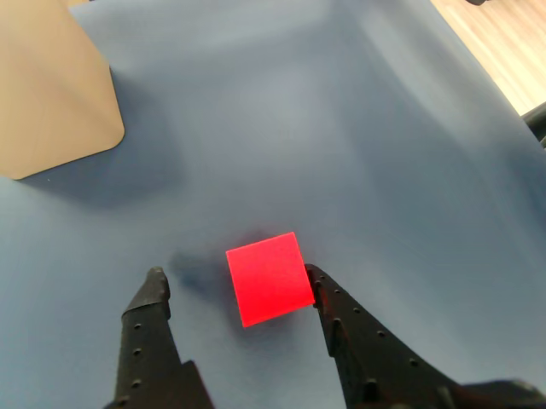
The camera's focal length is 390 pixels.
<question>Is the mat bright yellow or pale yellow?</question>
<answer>Blue</answer>
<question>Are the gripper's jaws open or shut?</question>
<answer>Open</answer>
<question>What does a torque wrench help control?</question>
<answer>How tightly a bolt is turned</answer>
<question>What's the distance to the red cube located at (270, 278) from the camera position? Round it.</question>
<answer>13 cm.</answer>
<question>Measure pixel (535, 216) to pixel (449, 195), straight line. Round it.</question>
<answer>6 cm.</answer>
<question>Distance from camera to the dark blue mat located at (358, 128): does it exceed 36 cm?</question>
<answer>No.</answer>
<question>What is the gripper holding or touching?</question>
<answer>Its right finger appears to be touching a red cube.</answer>
